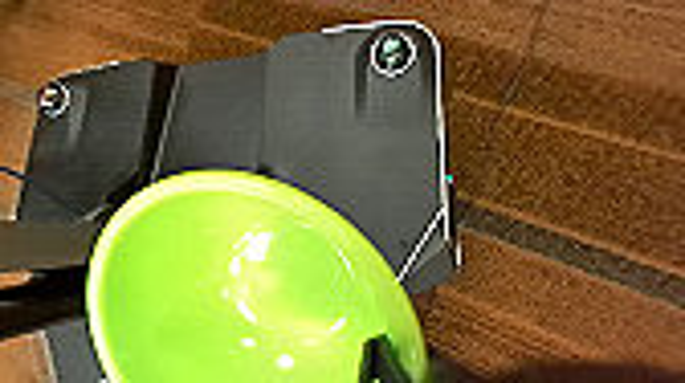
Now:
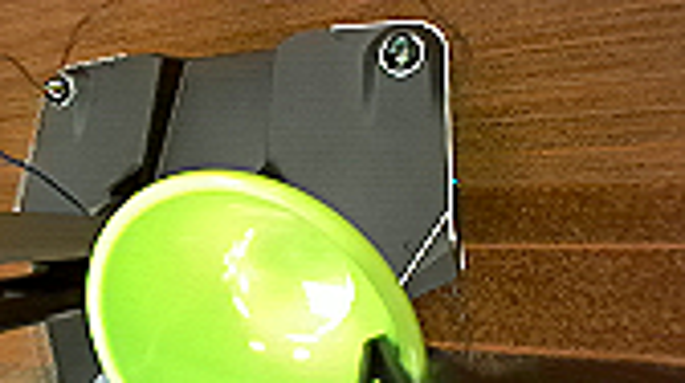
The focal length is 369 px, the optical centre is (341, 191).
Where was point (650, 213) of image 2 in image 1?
out of view
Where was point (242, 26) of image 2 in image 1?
out of view
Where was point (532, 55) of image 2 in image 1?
out of view
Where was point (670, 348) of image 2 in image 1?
out of view
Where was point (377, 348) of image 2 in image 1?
on the gripper
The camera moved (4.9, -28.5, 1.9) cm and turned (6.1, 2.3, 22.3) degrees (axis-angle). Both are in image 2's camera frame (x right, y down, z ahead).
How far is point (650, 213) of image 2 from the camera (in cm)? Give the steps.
Match in image 1: out of view, so can't triangulate
Depth by eye ≈ 60.9 cm
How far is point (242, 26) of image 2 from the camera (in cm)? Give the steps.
Match in image 1: out of view, so can't triangulate
Depth by eye ≈ 84.0 cm
